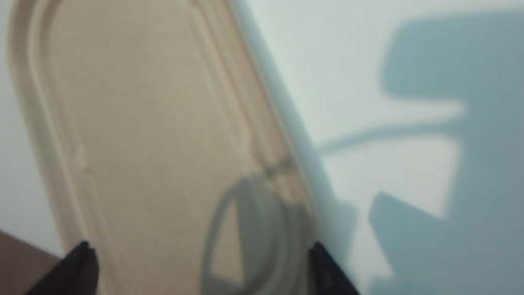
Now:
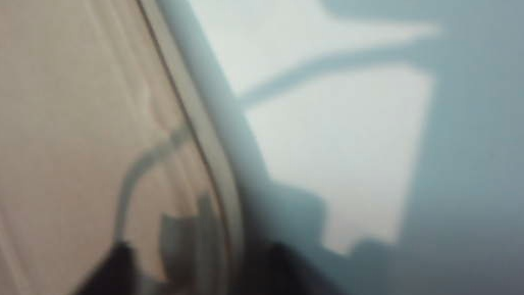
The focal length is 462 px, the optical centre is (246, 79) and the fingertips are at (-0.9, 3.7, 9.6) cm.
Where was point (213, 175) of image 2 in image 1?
[307, 193]
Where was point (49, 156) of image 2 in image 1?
[152, 182]
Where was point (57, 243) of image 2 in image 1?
[150, 250]
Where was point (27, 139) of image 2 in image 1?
[133, 165]
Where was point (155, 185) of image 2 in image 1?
[250, 204]
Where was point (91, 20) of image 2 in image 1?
[205, 81]
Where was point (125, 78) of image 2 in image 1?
[231, 127]
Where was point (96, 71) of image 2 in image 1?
[206, 121]
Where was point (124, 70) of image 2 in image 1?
[231, 120]
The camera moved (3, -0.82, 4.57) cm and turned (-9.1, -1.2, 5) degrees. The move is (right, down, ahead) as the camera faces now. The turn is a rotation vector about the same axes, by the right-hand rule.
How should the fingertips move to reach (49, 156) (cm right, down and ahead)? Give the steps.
In image 1: (152, 182)
Lens distortion: small
Corrected for the turn = (152, 182) rotated by (9.1, 1.2, -5) degrees = (170, 114)
Shift in x = 170 - 49 = 121 px
Pixels from centre = 170 - 246 = -76 px
Depth = (focal length * move right - pixels from centre * move ahead) / shift = (462 * 3 - (-76) * 4.57) / 121 = (1386 - (-347.32)) / 121 = 1733.32 / 121 = 14.3 cm
Right of the camera = (x - centre x) * depth / focal length = (49 - 246) * 14.3 / 462 = -6.1 cm
Down from the camera = (y - centre y) * depth / focal length = (156 - 79) * 14.3 / 462 = 2.4 cm
Offset = (right, down, depth) - fingertips = (-6.1, 2.4, 14.3) - (-0.9, 3.7, 9.6) = (-5.2, -1.3, 4.7) cm
If I closed now, would that point be between the fingertips? no
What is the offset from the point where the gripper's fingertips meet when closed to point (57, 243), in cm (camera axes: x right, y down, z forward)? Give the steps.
In image 1: (150, 250)
Lens distortion: small
Corrected for the turn = (150, 250) rotated by (9.1, 1.2, -5) degrees = (176, 177)
Shift in x = 176 - 57 = 119 px
Pixels from centre = 176 - 246 = -70 px
Depth = (focal length * move right - pixels from centre * move ahead) / shift = (462 * 3 - (-70) * 4.57) / 119 = (1386 - (-319.9)) / 119 = 1705.9 / 119 = 14.3 cm
Right of the camera = (x - centre x) * depth / focal length = (57 - 246) * 14.3 / 462 = -5.9 cm
Down from the camera = (y - centre y) * depth / focal length = (243 - 79) * 14.3 / 462 = 5.1 cm
Offset = (right, down, depth) - fingertips = (-5.9, 5.1, 14.3) - (-0.9, 3.7, 9.6) = (-5.0, 1.4, 4.7) cm
If I closed now, would that point be between the fingertips? no
